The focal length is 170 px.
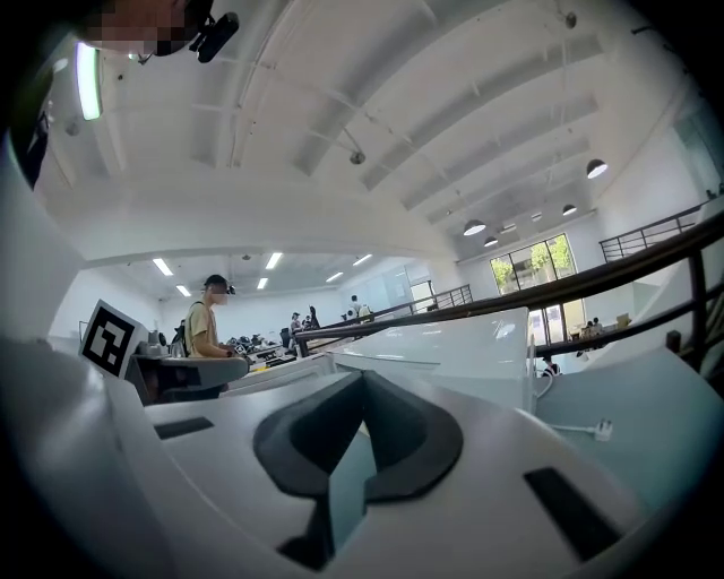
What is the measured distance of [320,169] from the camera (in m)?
2.63

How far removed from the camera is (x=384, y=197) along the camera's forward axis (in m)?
3.98

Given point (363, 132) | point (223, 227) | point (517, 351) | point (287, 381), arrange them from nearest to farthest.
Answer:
point (517, 351) → point (287, 381) → point (223, 227) → point (363, 132)

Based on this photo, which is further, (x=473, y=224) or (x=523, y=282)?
(x=523, y=282)

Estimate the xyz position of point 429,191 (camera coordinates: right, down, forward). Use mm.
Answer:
(1631, -2434, 3845)

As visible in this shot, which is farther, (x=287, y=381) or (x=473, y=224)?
(x=473, y=224)

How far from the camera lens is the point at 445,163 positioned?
3090 mm

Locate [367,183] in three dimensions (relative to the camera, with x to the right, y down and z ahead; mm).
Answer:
(49, -2326, 3475)

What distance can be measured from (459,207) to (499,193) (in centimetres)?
127.3

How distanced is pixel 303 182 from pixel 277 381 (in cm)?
319.5

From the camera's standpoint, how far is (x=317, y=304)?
5.35 m

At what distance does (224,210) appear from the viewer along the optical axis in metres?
1.73

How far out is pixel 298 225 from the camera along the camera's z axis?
2.39m

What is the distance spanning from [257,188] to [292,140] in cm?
89.5

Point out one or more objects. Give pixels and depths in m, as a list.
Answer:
- microwave (453, 346): 0.246 m

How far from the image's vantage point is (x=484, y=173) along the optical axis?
126.36 inches

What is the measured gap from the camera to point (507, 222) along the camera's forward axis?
4.27 meters

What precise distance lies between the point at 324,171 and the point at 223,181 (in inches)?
66.72
